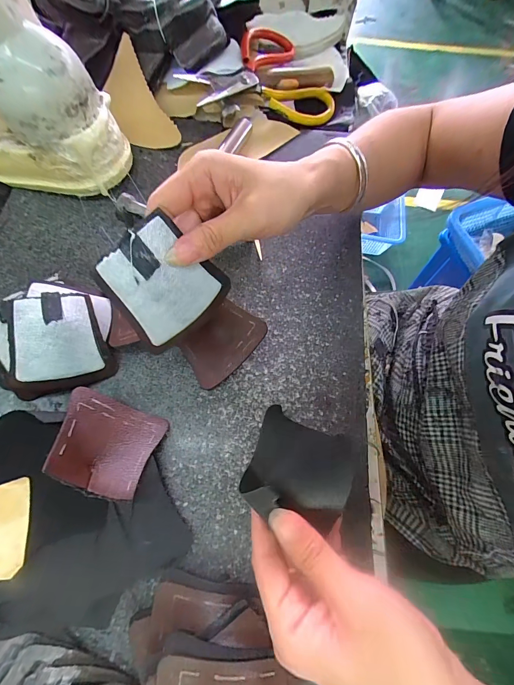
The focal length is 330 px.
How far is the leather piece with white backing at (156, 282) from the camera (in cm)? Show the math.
Edges: (120, 239), (203, 322)
Real span across the view ≈ 7.7 cm
Span in the image = √((203 − 120)² + (322 − 239)²) = 117 px
Distance = focal length × real span / span in the image = 330 × 7.7 / 117 = 21.7 cm
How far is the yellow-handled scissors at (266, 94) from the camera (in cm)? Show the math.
Edges: (174, 76), (334, 105)
Real span across the view ≈ 19.8 cm
Span in the image = √((334 − 174)² + (105 − 76)²) = 163 px
Distance = focal length × real span / span in the image = 330 × 19.8 / 163 = 40.1 cm
